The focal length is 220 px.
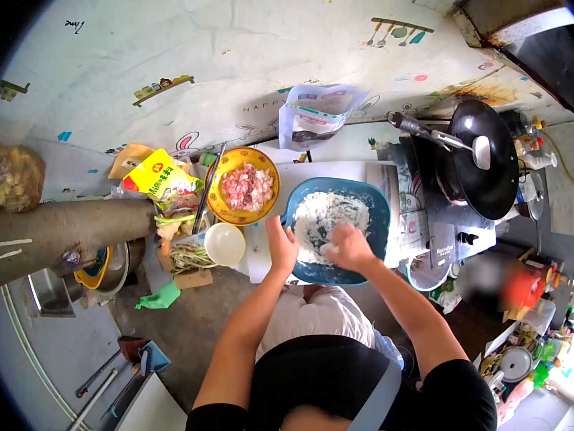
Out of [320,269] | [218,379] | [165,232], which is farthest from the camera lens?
[320,269]

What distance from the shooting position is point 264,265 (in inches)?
23.76

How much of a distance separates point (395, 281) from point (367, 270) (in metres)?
0.07

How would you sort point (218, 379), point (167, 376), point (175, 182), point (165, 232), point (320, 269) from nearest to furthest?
point (218, 379)
point (175, 182)
point (165, 232)
point (320, 269)
point (167, 376)

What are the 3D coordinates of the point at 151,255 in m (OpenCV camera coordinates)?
(-0.690, 0.191, 0.958)

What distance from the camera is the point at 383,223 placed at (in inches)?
20.26

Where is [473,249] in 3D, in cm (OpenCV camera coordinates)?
(60.2, 10.4, 52.3)

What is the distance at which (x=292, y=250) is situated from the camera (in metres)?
0.47

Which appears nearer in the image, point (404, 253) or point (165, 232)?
point (165, 232)

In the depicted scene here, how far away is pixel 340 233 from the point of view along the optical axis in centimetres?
49.4

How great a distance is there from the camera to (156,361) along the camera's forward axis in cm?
123.6

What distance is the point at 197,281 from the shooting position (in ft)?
3.70

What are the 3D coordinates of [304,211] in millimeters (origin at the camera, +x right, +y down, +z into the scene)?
(45, -10, 576)

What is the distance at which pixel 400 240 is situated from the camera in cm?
60.9

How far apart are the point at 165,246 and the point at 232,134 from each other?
330mm

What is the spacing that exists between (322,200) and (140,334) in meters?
1.82

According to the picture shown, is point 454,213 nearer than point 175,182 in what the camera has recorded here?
No

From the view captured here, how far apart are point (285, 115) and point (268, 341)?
0.43 meters

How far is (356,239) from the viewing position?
18.84 inches

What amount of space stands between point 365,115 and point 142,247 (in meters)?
0.96

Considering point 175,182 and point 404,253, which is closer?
point 175,182

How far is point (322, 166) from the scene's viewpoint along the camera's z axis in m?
0.57

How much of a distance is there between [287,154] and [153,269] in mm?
905
